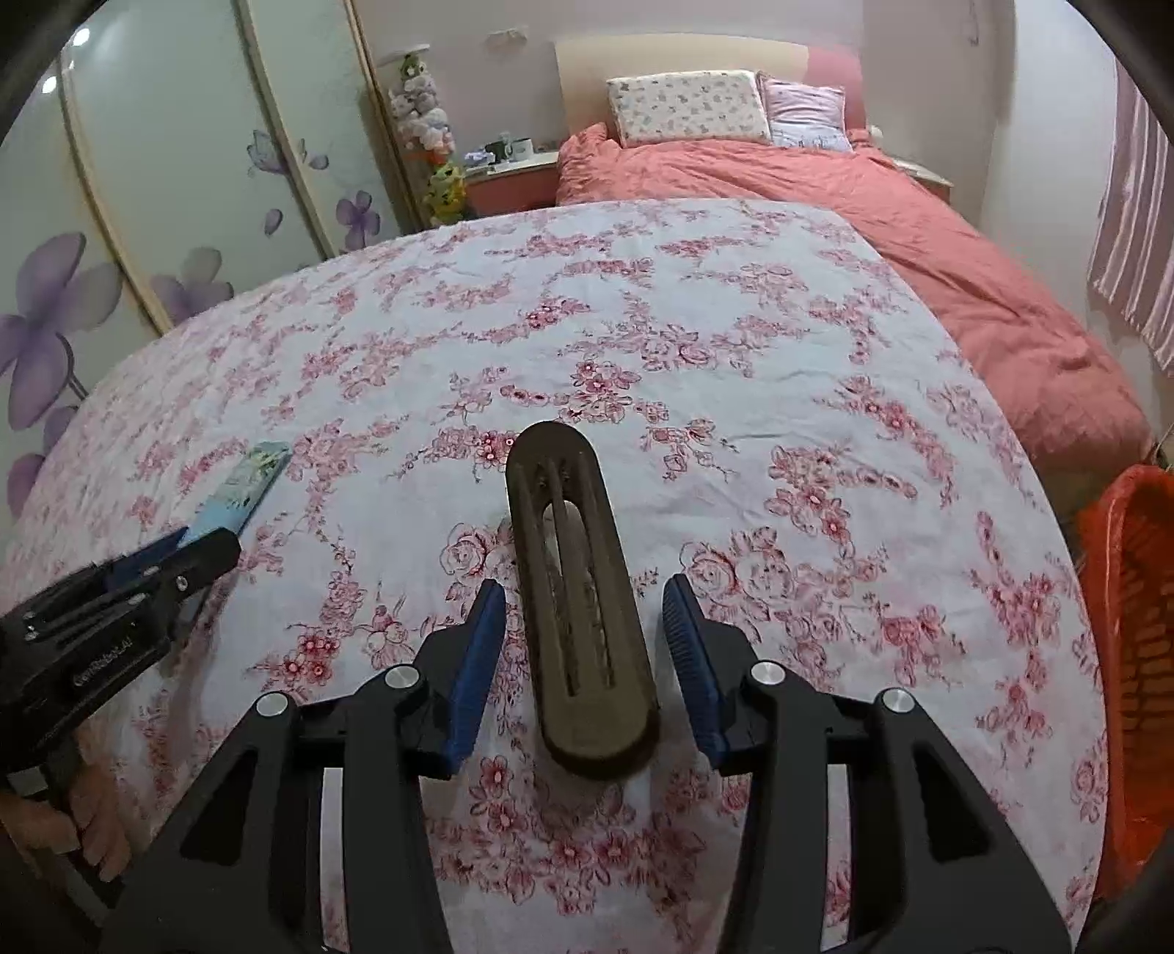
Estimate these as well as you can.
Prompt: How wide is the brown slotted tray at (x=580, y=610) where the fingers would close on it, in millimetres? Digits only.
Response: 30

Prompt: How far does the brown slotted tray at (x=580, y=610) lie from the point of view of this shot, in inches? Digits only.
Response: 4.5

